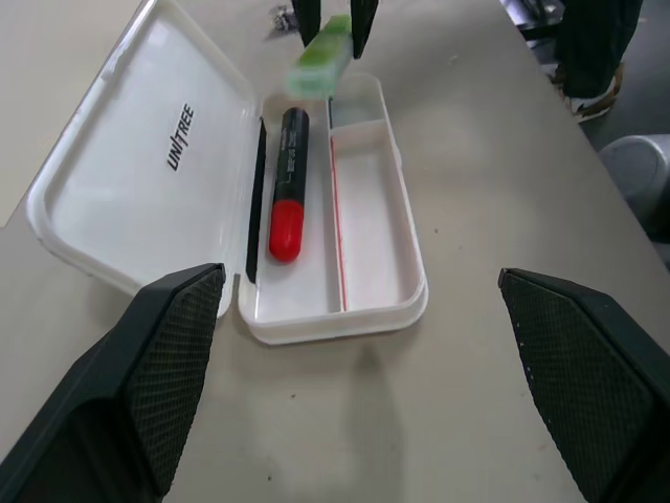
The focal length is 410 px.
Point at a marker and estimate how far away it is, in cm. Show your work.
Position in the image: (291, 162)
Edge pixels: (275, 184), (305, 186)
Size in the image = sqrt((305 - 275)^2 + (186 - 184)^2) = 30 px
True size: about 1.6 cm
Distance = focal length * true size / size in the image = 410 * 1.6 / 30 = 21.9 cm
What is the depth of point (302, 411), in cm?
16.4
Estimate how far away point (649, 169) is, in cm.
32.6
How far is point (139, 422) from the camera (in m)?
0.062
